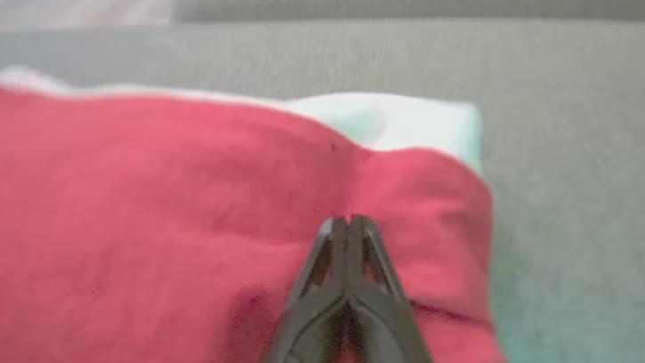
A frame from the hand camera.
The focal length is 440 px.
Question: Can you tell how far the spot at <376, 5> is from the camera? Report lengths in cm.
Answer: It's 39.4 centimeters away.

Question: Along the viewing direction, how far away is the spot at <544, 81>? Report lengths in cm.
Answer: Depth: 20.8 centimeters.

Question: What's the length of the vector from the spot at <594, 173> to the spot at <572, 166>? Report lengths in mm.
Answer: It's about 8 millimeters.

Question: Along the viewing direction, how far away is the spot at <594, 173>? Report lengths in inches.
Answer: Roughly 6.1 inches from the viewpoint.

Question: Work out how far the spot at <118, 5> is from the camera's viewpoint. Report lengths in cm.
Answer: It's about 123.3 centimeters away.

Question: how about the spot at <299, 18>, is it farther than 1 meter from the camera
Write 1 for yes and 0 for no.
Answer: 0

